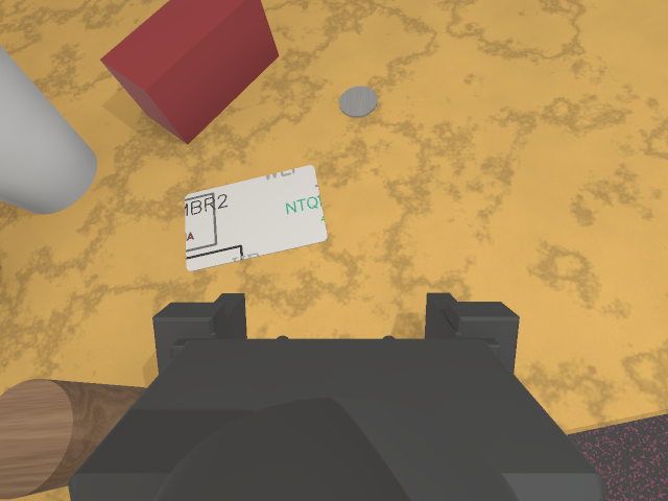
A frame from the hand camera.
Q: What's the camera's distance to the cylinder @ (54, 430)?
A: approximately 13.9 centimeters
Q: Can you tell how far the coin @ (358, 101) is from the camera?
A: approximately 25.4 centimeters
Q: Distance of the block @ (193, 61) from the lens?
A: approximately 23.3 centimeters
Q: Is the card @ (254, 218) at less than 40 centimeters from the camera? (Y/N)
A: Y
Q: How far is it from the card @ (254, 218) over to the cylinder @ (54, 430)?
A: approximately 13.7 centimeters
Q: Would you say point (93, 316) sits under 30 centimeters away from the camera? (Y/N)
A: Y
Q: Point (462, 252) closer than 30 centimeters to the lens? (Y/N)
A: Y
